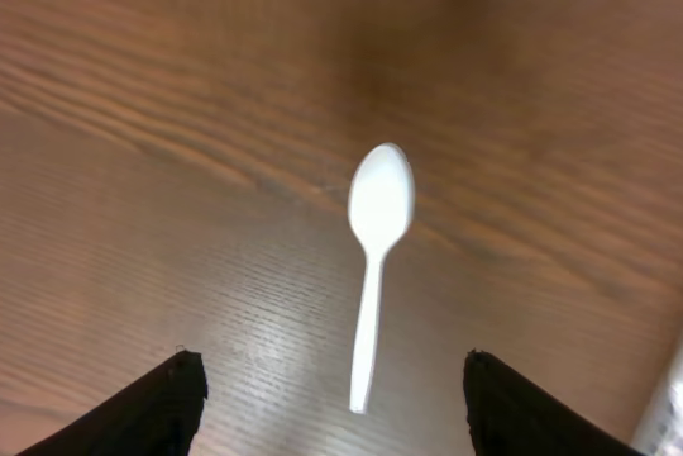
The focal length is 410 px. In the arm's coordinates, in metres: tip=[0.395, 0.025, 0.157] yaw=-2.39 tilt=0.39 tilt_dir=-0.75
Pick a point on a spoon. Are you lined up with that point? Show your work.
Spoon: pixel (381, 194)
Going straight down, the gripper lands at: (334, 265)
Error right in the picture ≈ 0.028 m
Error up in the picture ≈ 0.044 m
Picture right, in the arm's axes = (cos(yaw), sin(yaw)) = (cos(-2.39), sin(-2.39)) = (-0.731, -0.683)
Picture up, in the arm's axes = (-sin(yaw), cos(yaw)) = (0.683, -0.731)
Move = error right * picture right + error up * picture up = 0.028 * (-0.731, -0.683) + 0.044 * (0.683, -0.731) = (0.010, -0.051) m
Target = tip + move = (0.395, 0.025) + (0.010, -0.051) = (0.405, -0.026) m
Length of the move = sqrt(0.010^2 + (-0.051)^2) = 0.052 m
Lined up (within 0.02 m)? 0.052 >= 0.02, so no
